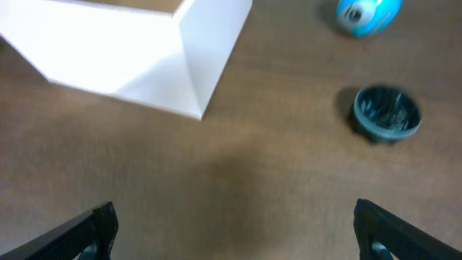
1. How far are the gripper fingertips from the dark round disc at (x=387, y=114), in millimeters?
168 mm, roughly.
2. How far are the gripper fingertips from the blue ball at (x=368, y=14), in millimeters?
247 mm, roughly.
